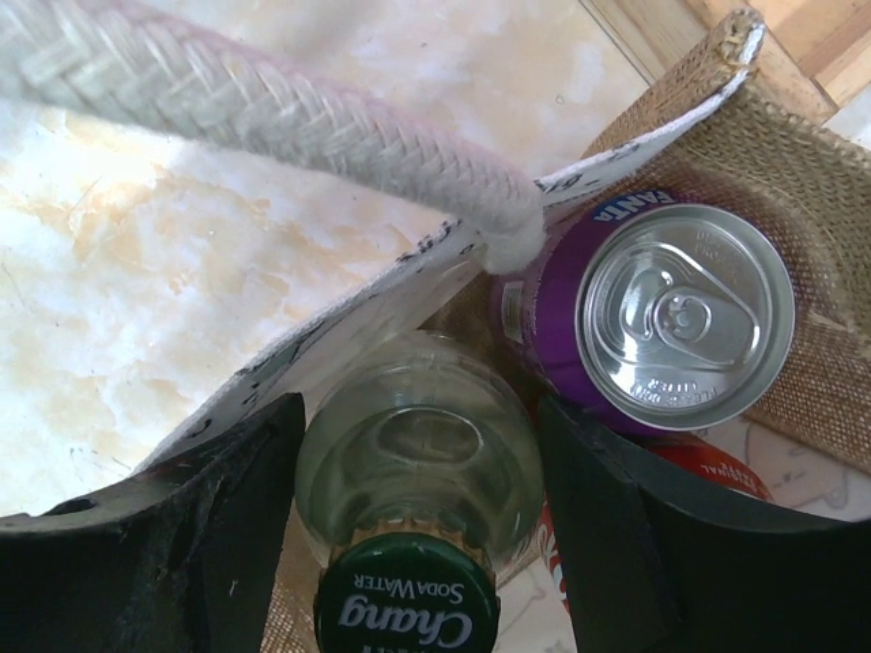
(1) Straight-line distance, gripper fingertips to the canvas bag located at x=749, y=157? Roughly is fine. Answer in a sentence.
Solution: That's about 10 cm.
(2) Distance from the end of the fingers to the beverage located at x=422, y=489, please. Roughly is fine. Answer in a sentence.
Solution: Distance is 4 cm.
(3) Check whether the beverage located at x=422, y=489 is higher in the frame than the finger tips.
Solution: No.
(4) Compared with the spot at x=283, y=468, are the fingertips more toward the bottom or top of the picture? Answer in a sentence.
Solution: The fingertips are closer to the top edge than the spot at x=283, y=468.
